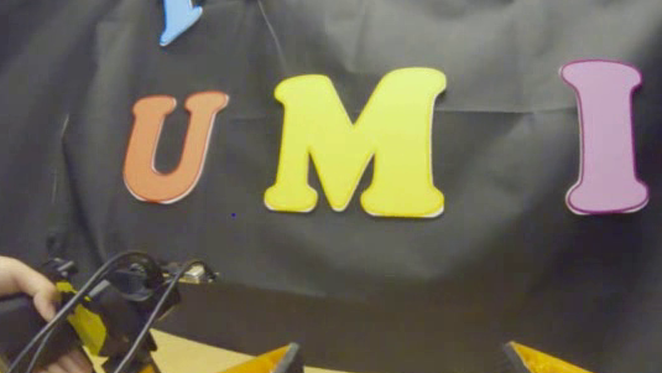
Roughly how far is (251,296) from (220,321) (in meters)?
0.112

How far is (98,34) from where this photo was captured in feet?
3.639

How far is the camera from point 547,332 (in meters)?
0.565

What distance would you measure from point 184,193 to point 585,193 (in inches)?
32.81

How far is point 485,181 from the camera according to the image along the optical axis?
24.30 inches

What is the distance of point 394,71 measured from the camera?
2.413ft

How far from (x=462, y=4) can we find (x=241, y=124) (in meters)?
0.564

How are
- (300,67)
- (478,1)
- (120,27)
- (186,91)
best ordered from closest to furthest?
(478,1) < (300,67) < (186,91) < (120,27)

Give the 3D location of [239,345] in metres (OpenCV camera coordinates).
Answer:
(-0.208, 0.375, 0.764)

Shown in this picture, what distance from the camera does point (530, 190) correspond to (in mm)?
573

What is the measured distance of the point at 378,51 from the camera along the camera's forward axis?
2.503ft

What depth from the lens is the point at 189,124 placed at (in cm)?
93.7

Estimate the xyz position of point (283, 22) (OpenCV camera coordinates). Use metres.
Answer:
(-0.128, -0.436, 0.871)

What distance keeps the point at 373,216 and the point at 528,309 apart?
334 millimetres

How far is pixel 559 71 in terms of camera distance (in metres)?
0.581

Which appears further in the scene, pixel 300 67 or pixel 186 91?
pixel 186 91

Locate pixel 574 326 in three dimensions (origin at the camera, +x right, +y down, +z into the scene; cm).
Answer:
(40.2, 28.2, 54.5)

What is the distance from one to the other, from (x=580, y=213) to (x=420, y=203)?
274 mm

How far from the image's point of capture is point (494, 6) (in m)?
0.682

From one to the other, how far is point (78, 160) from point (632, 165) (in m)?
1.390

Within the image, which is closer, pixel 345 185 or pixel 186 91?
pixel 345 185

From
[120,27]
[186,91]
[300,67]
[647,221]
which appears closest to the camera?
[647,221]

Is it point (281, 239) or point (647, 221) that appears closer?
point (647, 221)
